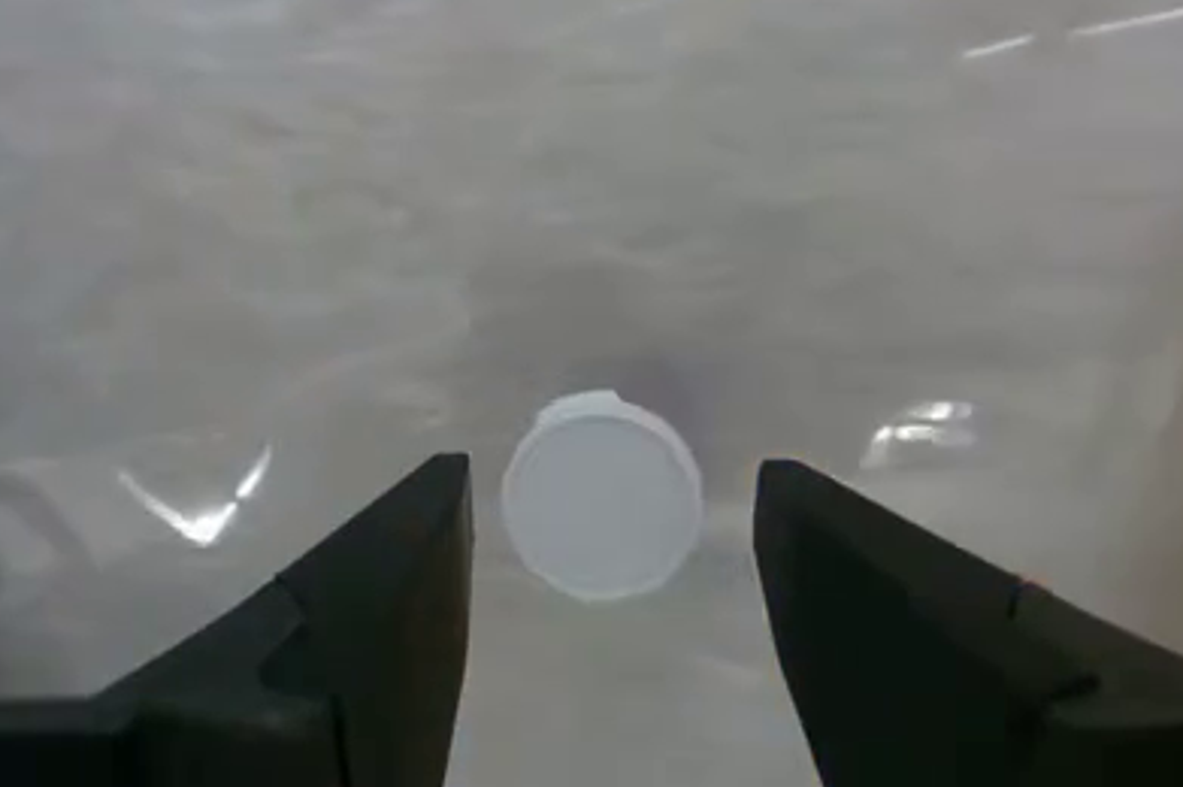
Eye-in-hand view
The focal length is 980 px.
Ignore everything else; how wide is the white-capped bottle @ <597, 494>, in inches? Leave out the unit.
1.1
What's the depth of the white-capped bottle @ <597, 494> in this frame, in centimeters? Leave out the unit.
13.7
